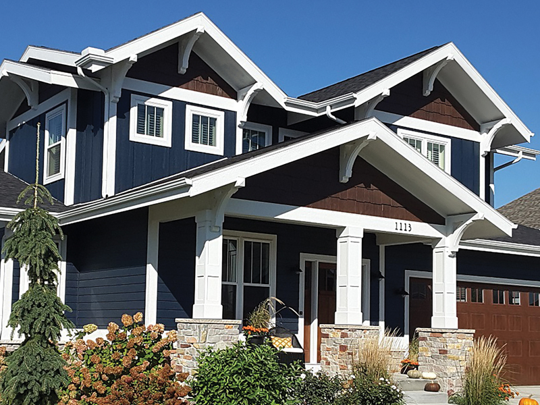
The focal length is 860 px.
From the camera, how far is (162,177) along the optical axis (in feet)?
47.4

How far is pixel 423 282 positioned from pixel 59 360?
8.69 m

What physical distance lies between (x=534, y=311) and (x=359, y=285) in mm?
7332

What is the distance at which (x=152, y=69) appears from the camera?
47.6 ft

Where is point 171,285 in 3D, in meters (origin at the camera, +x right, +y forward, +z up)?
(-1.51, 13.11, -1.28)

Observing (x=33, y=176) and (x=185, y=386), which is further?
(x=33, y=176)

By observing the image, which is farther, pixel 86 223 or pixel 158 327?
pixel 86 223

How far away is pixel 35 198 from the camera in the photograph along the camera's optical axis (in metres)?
10.9

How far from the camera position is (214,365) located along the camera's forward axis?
1069cm

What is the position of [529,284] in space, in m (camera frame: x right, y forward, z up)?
(5.57, 18.81, -1.76)

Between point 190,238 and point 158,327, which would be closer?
point 158,327

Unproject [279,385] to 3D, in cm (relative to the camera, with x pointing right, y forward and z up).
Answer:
(12, 1081, -230)

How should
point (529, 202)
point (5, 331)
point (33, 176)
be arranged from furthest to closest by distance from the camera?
point (529, 202)
point (33, 176)
point (5, 331)

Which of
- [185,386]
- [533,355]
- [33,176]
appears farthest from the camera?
[533,355]

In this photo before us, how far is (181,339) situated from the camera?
1154 centimetres

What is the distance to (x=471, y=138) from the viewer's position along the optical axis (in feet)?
60.2

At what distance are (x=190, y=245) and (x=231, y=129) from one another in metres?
2.91

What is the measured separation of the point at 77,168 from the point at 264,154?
171 inches

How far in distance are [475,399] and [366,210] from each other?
328cm

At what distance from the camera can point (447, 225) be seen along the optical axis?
14.3m

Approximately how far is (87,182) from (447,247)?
606 cm

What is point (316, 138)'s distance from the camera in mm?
12106

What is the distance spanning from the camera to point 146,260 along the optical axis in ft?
42.4
